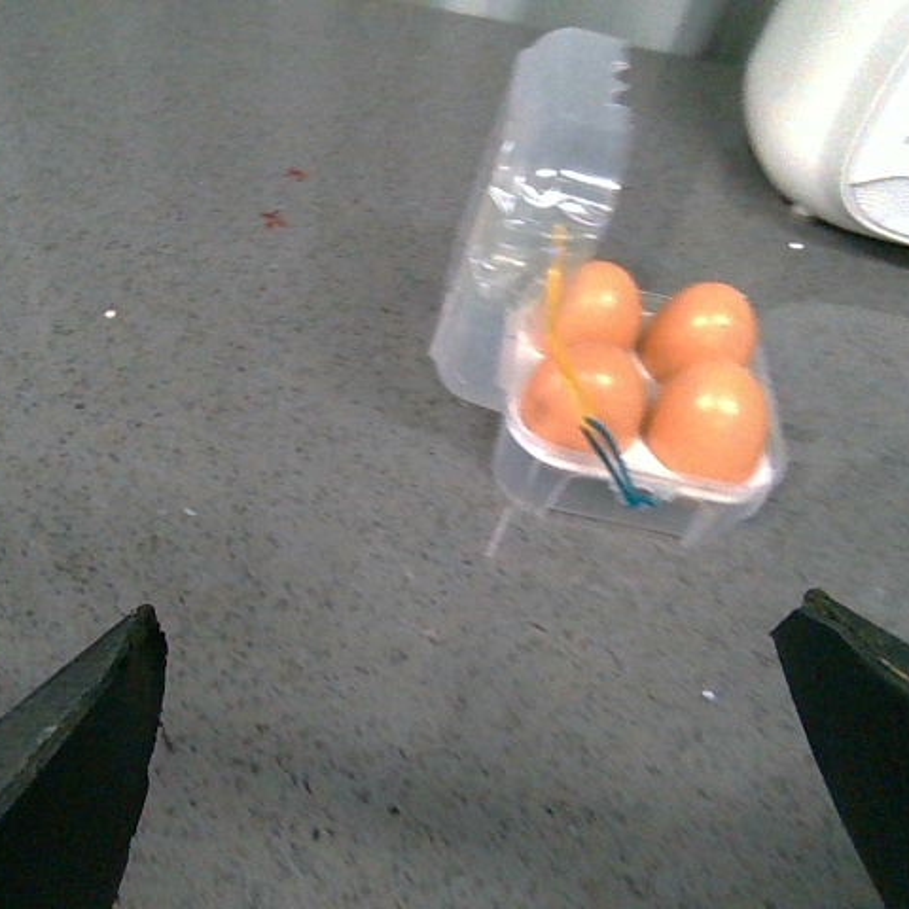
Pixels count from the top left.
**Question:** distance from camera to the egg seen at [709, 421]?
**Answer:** 25.4 cm

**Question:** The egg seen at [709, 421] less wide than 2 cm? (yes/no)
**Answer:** no

